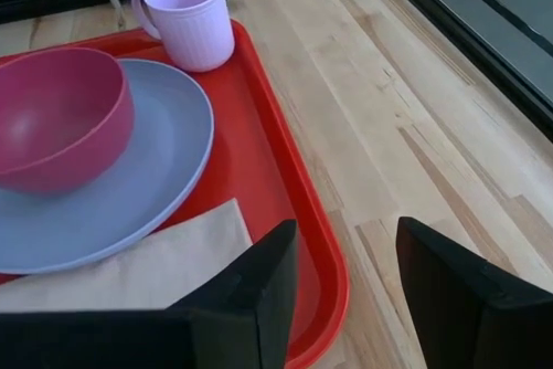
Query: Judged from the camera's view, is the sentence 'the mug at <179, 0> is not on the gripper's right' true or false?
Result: true
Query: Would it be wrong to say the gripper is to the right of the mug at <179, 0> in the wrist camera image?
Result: no
